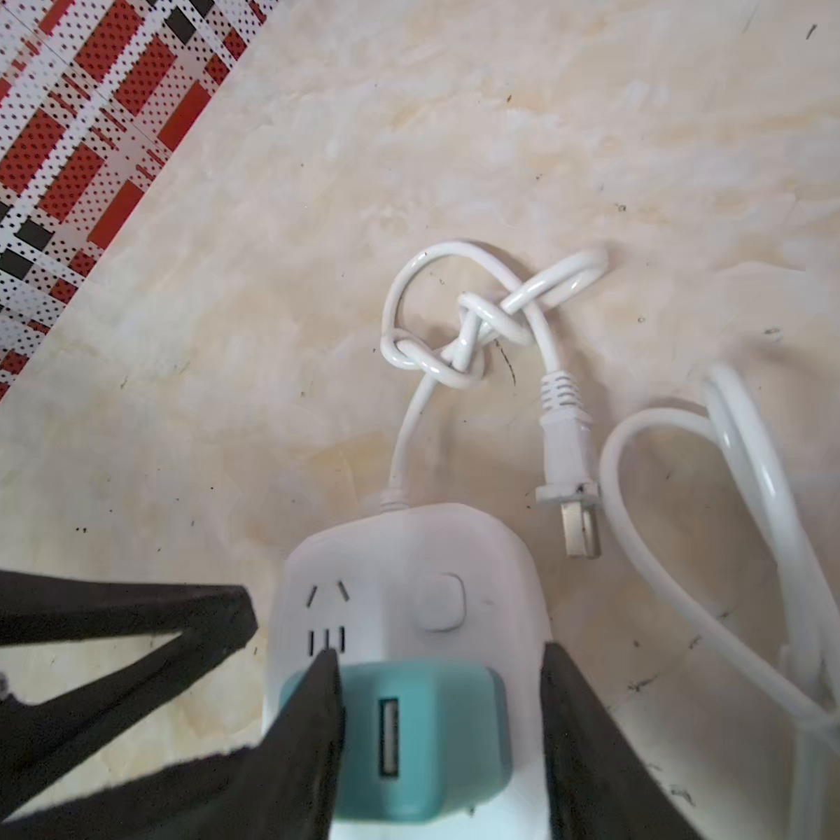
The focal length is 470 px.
- I want to point straight at the teal plug. In my camera view, up or down?
(A) down (B) up
- (A)
